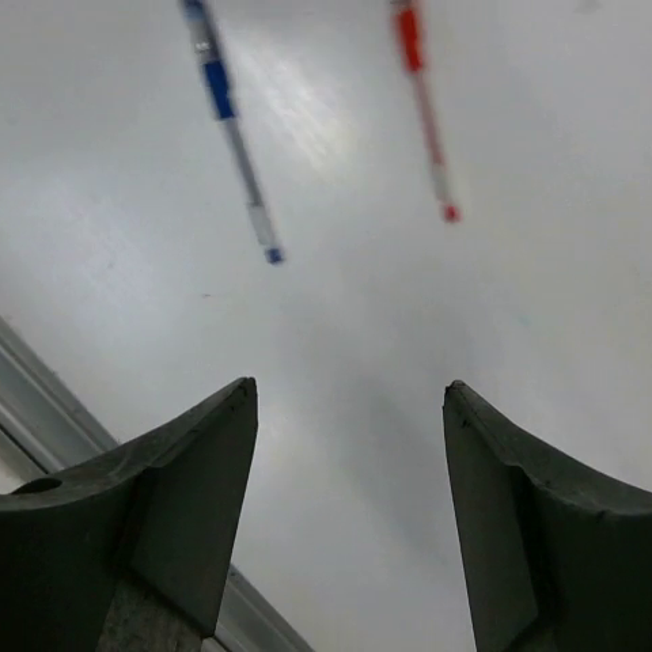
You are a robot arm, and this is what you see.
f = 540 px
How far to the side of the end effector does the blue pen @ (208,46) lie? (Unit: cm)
8 to the left

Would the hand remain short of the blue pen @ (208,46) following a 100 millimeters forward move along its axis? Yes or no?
yes

